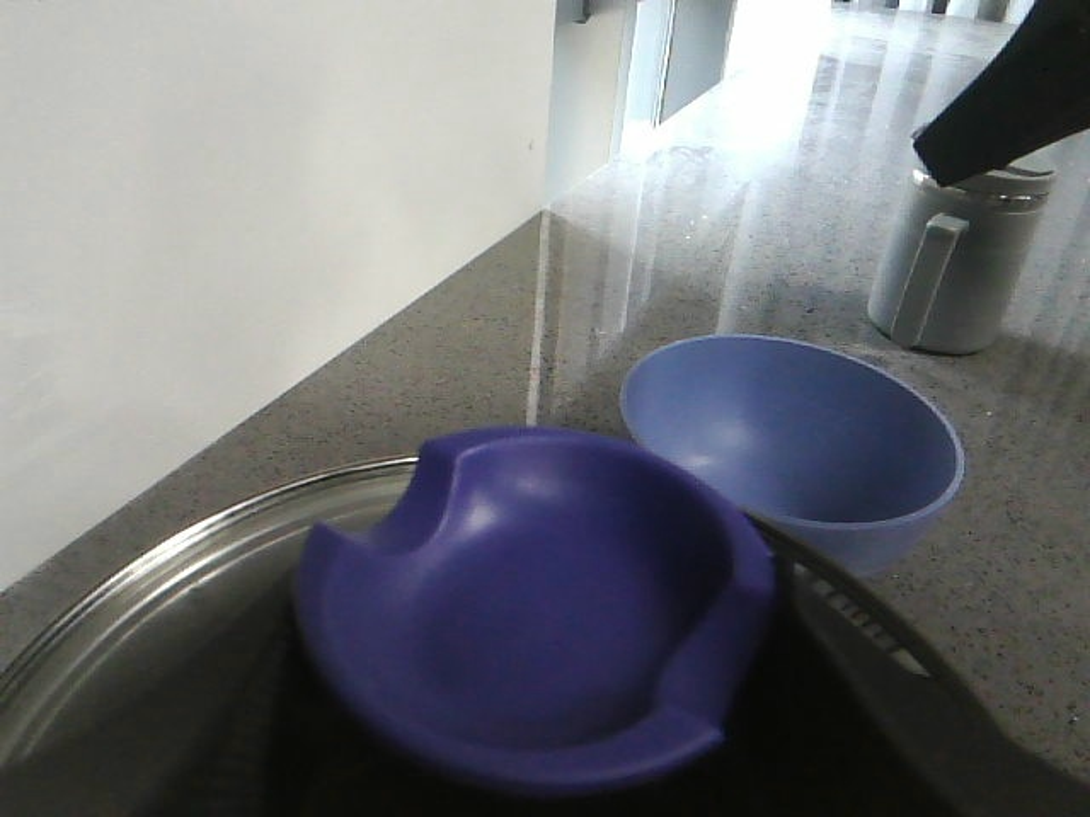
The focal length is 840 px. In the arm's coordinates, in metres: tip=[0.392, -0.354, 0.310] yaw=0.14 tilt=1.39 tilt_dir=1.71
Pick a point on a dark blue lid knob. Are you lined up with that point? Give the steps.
Dark blue lid knob: pixel (537, 596)
Where the gripper would land if it went straight down: (543, 613)
Offset right in the picture ≈ -0.002 m
Offset up in the picture ≈ -0.006 m (as if seen from straight overhead; perspective puts the point's pixel above the landing spot)
Picture right, in the arm's axes = (cos(yaw), sin(yaw)) = (cos(0.14), sin(0.14)) = (0.990, 0.140)
Picture up, in the arm's axes = (-sin(yaw), cos(yaw)) = (-0.140, 0.990)
Move = offset right * picture right + offset up * picture up = -0.002 * (0.990, 0.140) + (-0.006) * (-0.140, 0.990) = (-0.001, -0.006) m
Goal = tip + move = (0.392, -0.354) + (-0.001, -0.006) = (0.391, -0.360) m
Length of the move = sqrt((-0.001)^2 + (-0.006)^2) = 0.006 m
Lined up (within 0.02 m)? 0.006 < 0.02, so yes
